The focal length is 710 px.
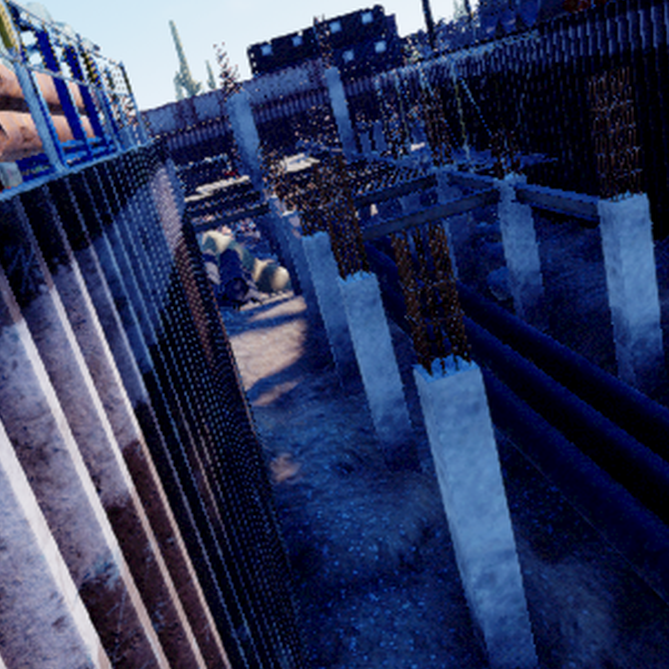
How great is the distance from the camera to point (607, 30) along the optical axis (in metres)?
19.9

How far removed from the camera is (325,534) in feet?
40.8

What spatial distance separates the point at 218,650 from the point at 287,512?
9809 mm

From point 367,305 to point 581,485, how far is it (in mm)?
4636

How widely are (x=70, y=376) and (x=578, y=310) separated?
1761 cm

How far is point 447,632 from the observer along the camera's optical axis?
10.1 metres

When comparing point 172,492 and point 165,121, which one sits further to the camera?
point 165,121

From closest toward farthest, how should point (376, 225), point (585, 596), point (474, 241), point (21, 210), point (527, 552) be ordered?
1. point (21, 210)
2. point (585, 596)
3. point (527, 552)
4. point (376, 225)
5. point (474, 241)

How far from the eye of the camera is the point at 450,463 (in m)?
8.28

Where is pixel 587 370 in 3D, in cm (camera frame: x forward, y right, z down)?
(1364, 461, 69)

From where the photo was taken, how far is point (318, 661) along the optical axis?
33.2ft

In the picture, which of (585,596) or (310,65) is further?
(310,65)

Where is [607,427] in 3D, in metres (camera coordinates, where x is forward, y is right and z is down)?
(11.58, 4.23, 1.50)

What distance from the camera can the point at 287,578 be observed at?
419 inches

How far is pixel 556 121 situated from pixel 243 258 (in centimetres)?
1493

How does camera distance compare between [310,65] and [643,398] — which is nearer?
[643,398]

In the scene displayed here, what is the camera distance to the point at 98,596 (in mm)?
2323

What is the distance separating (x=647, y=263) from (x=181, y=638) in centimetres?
1255

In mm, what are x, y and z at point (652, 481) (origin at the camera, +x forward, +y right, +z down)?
(10158, 4310, 2042)

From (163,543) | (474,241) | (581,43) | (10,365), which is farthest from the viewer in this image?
(474,241)

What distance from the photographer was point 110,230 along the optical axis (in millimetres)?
4444

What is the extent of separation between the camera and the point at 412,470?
1395cm

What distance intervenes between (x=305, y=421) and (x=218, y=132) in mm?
46430
